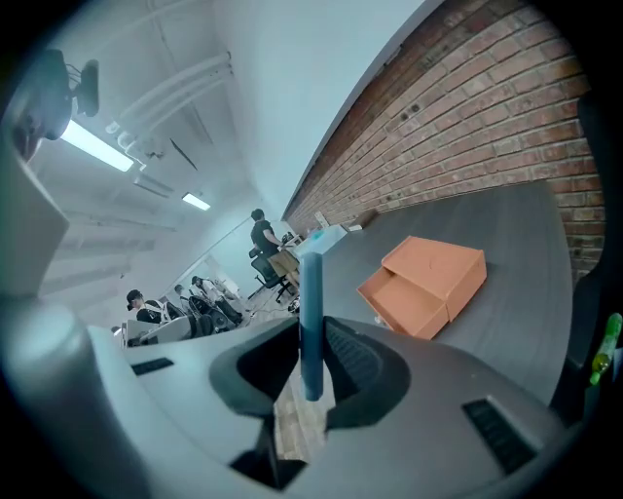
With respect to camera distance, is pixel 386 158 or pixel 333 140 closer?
pixel 386 158

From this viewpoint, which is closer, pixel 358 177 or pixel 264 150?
pixel 358 177

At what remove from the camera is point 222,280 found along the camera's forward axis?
435.3 cm

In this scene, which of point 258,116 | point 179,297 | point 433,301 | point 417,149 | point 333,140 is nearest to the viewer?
point 433,301

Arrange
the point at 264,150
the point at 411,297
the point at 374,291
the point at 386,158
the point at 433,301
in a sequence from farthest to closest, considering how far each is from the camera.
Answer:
the point at 264,150 → the point at 386,158 → the point at 374,291 → the point at 411,297 → the point at 433,301

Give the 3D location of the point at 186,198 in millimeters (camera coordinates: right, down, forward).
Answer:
(-2520, -976, 2337)

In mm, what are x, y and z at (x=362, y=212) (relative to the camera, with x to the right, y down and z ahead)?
(453, -302, 1247)

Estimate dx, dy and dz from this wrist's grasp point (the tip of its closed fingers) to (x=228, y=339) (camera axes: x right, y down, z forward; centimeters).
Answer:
(-3.5, -0.6, -4.6)

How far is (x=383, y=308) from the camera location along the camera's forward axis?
367mm

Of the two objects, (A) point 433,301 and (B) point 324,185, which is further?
(B) point 324,185

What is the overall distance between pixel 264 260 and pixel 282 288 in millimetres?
758

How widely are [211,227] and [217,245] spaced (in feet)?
1.975

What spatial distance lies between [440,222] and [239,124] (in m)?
2.612

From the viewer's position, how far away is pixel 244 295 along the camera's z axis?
451.3cm

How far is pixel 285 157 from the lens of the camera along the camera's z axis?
138.9cm

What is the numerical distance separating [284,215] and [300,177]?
8.076 ft

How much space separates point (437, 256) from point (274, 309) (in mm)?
2926

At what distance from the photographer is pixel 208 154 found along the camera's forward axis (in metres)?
2.111

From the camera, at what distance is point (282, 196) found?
2.471 metres

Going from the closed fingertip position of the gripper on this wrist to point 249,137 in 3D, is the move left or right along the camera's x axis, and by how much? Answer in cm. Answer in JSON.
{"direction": "left", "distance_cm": 90.5}

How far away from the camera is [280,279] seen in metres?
2.919

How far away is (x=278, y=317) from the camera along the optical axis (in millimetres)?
2346

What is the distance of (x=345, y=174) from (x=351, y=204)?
0.286 meters

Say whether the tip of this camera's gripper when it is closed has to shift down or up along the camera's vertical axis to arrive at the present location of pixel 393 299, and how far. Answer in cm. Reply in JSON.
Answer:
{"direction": "down", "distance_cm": 9.5}

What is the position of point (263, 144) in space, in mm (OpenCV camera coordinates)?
(-611, -1290, 1583)

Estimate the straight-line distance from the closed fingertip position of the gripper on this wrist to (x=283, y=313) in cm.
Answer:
255.2

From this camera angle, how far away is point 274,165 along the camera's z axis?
5.802 feet
